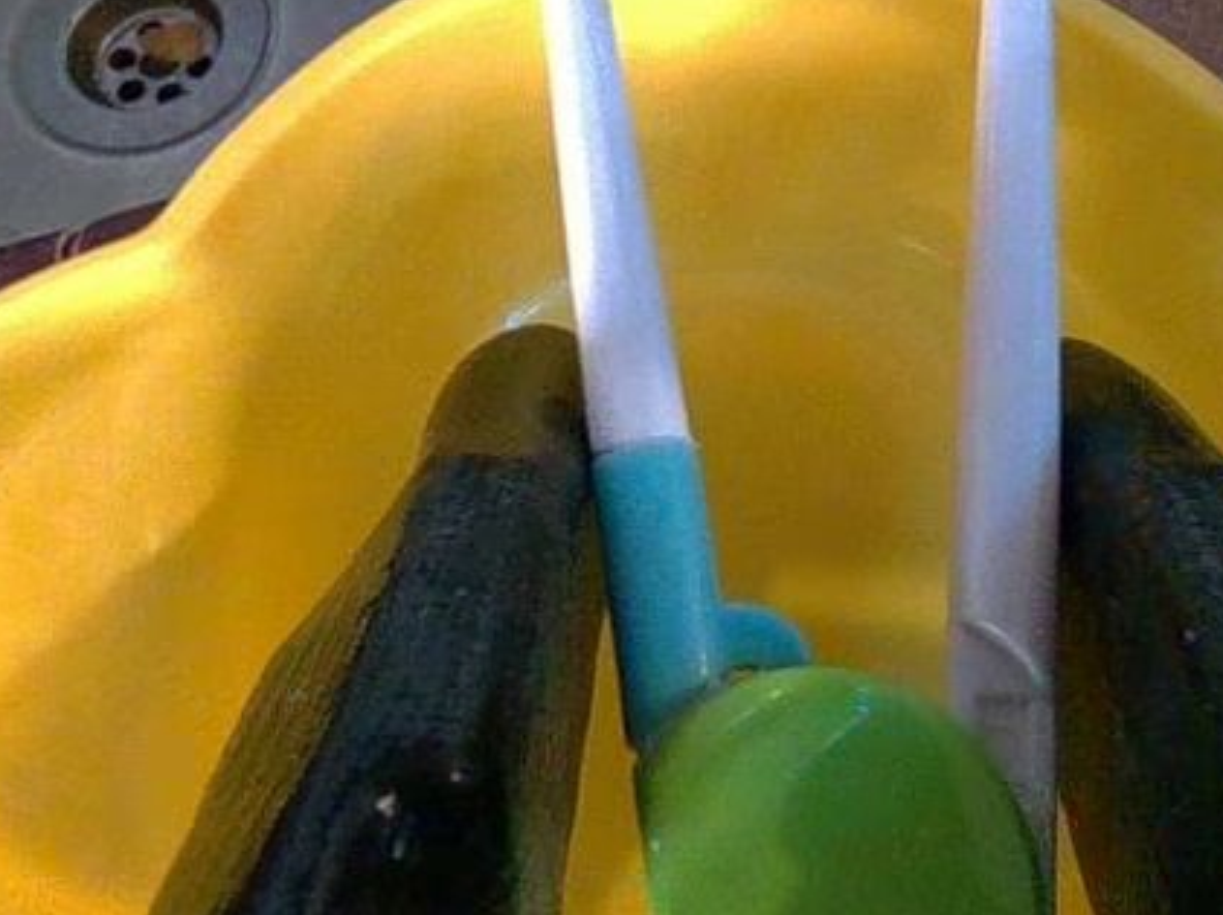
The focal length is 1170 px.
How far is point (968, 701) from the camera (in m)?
0.079
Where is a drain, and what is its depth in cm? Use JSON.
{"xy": [140, 42], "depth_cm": 38.0}
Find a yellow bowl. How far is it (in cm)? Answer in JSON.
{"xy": [71, 518], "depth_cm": 10.6}
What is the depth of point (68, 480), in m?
0.106
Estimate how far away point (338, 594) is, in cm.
7.0
